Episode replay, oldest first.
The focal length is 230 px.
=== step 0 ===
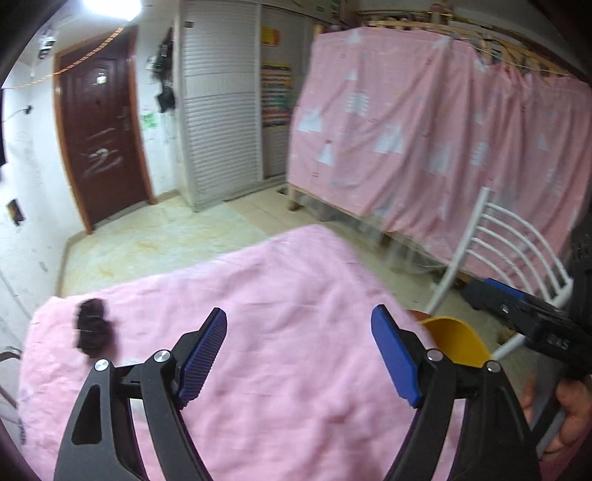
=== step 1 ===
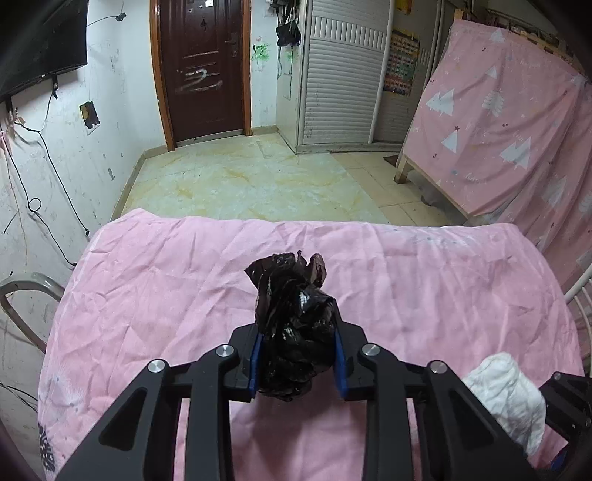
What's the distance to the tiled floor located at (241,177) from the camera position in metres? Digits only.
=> 1.58
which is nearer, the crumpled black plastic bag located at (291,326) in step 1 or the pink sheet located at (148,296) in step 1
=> crumpled black plastic bag
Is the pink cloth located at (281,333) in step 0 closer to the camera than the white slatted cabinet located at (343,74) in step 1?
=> Yes
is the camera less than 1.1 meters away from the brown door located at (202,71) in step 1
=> No
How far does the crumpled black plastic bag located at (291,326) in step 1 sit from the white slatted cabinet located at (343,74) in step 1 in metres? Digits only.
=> 1.96
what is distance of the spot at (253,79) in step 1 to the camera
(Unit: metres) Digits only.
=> 1.69
